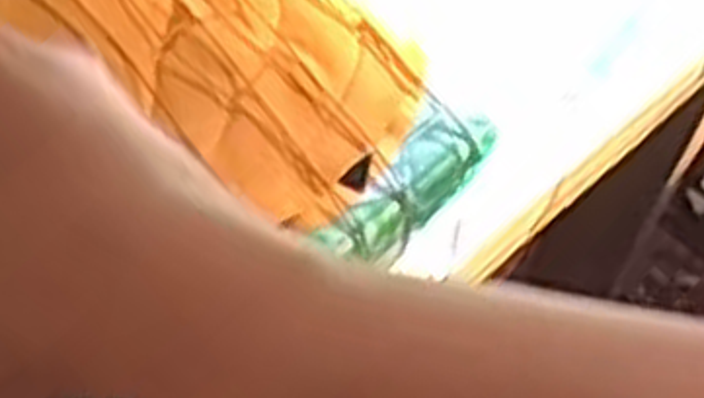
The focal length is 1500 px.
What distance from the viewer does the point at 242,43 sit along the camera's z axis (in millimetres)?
437

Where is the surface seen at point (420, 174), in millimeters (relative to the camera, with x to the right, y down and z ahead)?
(19, -7, 430)

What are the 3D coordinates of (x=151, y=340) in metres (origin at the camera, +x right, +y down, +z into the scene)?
(-0.036, 0.026, 0.271)

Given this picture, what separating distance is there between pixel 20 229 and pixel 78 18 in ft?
0.559

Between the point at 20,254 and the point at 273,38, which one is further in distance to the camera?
the point at 273,38

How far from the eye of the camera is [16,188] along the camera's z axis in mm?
278

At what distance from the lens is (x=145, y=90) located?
1.403 ft

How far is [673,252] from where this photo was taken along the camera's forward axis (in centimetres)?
111.0

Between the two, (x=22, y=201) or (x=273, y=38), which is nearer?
(x=22, y=201)

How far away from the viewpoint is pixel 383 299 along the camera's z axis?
0.274 m

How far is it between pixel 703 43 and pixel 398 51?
19.1 cm

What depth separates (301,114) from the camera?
1.399ft

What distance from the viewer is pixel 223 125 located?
422mm

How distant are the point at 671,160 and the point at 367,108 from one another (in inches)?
11.29

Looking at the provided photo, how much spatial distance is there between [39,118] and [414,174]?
168 mm

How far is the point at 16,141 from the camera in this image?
0.918ft

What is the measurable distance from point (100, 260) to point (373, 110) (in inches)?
6.92

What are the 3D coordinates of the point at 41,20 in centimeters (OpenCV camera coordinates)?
(-9.0, -5.2, 43.2)

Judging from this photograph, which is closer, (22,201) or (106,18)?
(22,201)

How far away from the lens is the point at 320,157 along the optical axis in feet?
1.386

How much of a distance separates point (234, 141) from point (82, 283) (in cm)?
15.3
